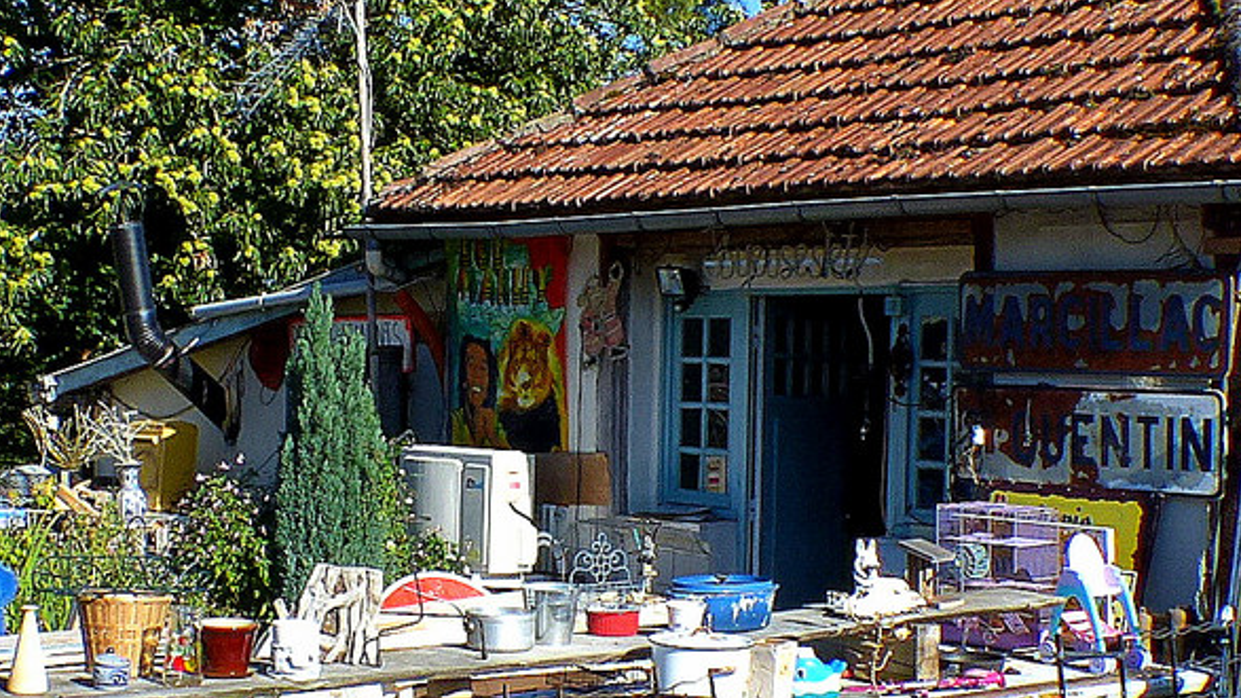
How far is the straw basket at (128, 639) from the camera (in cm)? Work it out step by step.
Endpoints: (79, 623), (178, 623)
Actual size: about 35.3 cm
Size in the image = 178 - 79 = 99 px
Focal length: about 1970 px
Distance from the camera = focal length * actual size / size in the image = 1970 * 35.3 / 99 = 702.4 cm
